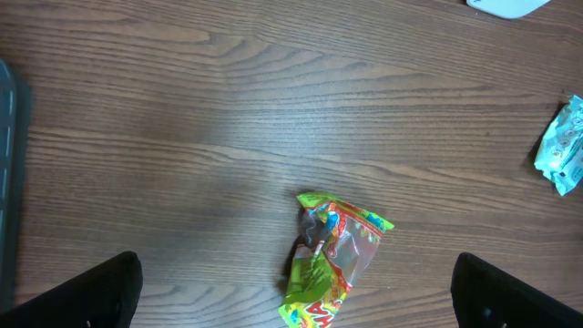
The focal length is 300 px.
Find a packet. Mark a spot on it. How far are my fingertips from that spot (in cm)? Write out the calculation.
Where the fingertips would meet: at (289, 269), depth ≈ 9.5 cm
Packet: at (559, 156), depth ≈ 39.4 cm
Ahead = object depth - fingertip depth = 39.4 - 9.5 = 29.9 cm
Right of the fingertips ≈ 36.1 cm
Down from the fingertips ≈ -4.5 cm
Distance = sqrt(ahead^2 + right^2 + down^2) = sqrt(29.9^2 + 36.1^2 + (-4.5)^2) = 47.1 cm
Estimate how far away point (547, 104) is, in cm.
41.9
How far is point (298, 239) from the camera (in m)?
0.36
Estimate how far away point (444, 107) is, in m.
0.39
